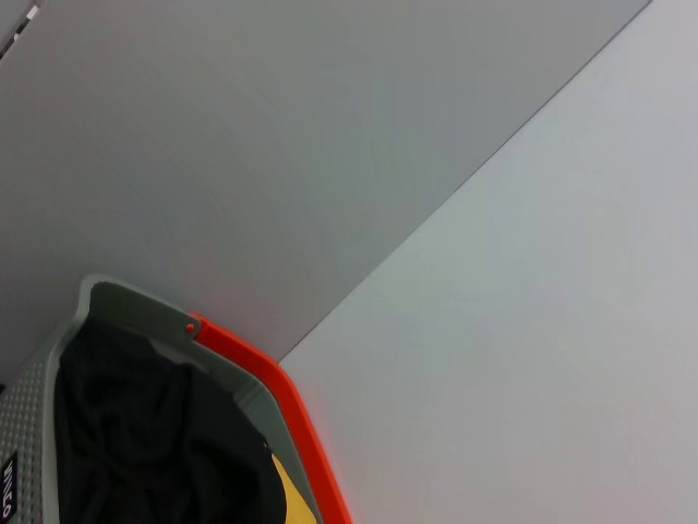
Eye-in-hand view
Would the surface at (545,176) be farther from the viewpoint than the surface at (271,352)? Answer yes or no.
Answer:
No.
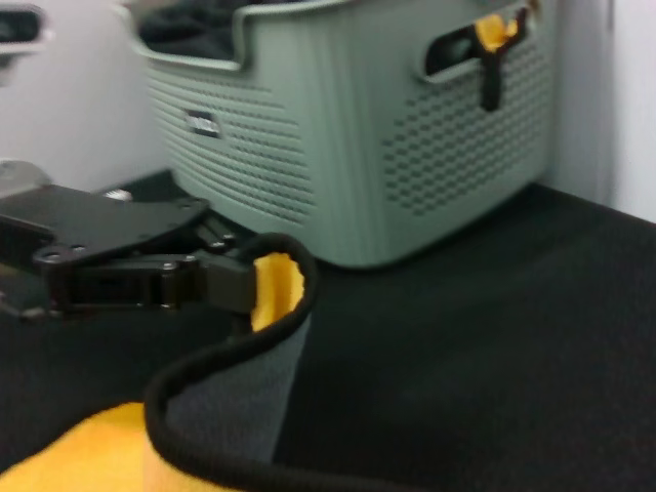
Would the surface at (171,292) be farther from the viewpoint than the surface at (317,118)? Answer yes or no.
Answer:
No.
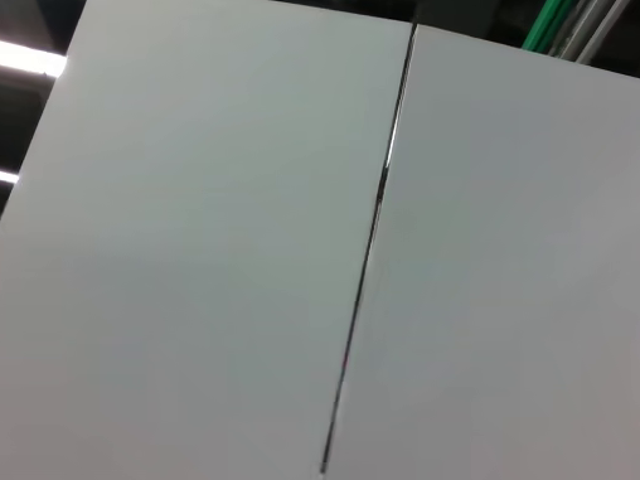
Would the surface at (30,374) be farther from the viewpoint than the surface at (175,142)? Answer yes or no.
Answer:
No.
